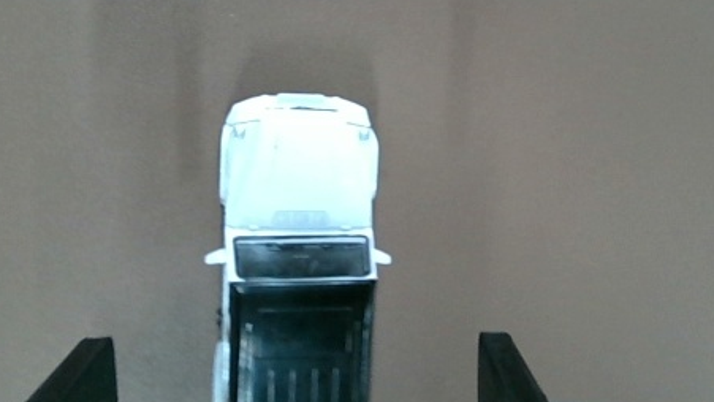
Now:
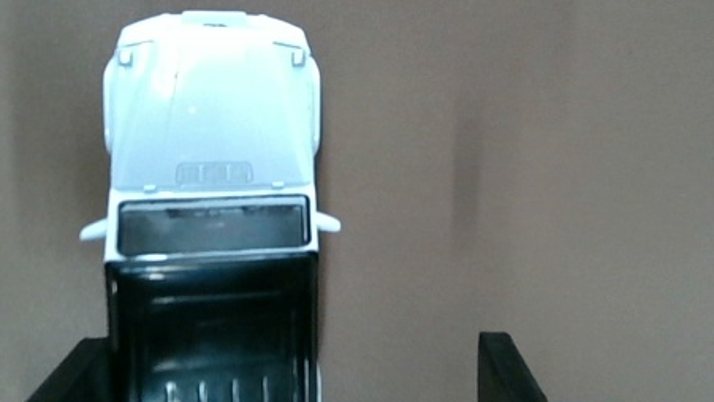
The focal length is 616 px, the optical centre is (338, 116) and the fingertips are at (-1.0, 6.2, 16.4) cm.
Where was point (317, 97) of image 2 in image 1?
[376, 161]
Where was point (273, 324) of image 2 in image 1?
[342, 330]
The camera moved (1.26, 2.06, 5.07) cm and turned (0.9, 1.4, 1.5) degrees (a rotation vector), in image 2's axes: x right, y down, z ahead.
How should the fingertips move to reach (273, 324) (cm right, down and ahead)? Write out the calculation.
Match in image 1: (342, 330)
Lens distortion: small
Corrected for the turn = (342, 330) rotated by (-0.9, -1.4, -1.5) degrees = (333, 341)
Disparity in x = 333 − 273 = 60 px
Pixels from centre = 333 − 338 = -5 px
Depth = (focal length × move right − pixels from centre × move ahead) / disparity = (616 × 1.26 − (-5) × 5.07) / 60 = (776.16 − (-25.35)) / 60 = 801.51 / 60 = 13.4 cm
Right of the camera = (x − centre x) × depth / focal length = (273 − 338) × 13.4 / 616 = -1.4 cm
Down from the camera = (y − centre y) × depth / focal length = (324 − 116) × 13.4 / 616 = 4.5 cm
From the fingertips = (right, down, depth) − fingertips = (-1.4, 4.5, 13.4) − (-1.0, 6.2, 16.4) = (-0.4, -1.7, -3.0) cm
Between the fingers? no
